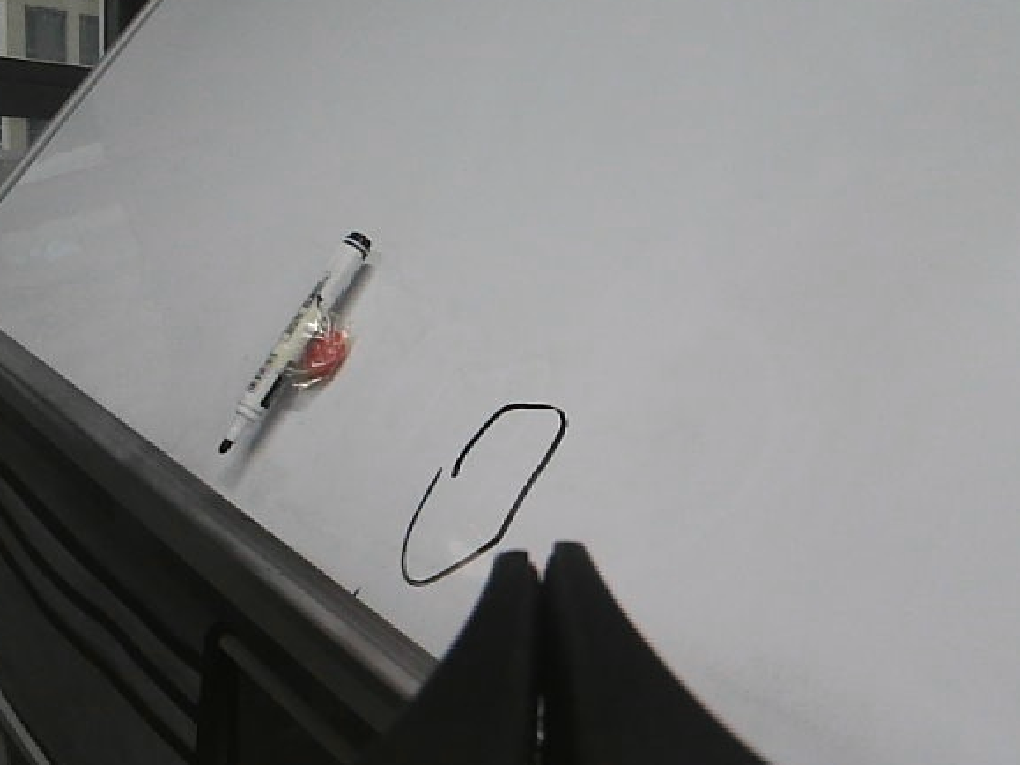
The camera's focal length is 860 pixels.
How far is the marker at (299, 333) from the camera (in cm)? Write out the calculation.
True span ≈ 13.7 cm
Opposite edges: (221, 452), (364, 236)
Span in the image = √((364 − 221)² + (452 − 236)²) = 259 px
Distance from the camera = focal length × true span / span in the image = 860 × 13.7 / 259 = 45.5 cm
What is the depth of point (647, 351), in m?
0.380
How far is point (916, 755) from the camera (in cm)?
26.8
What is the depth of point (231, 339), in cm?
51.9
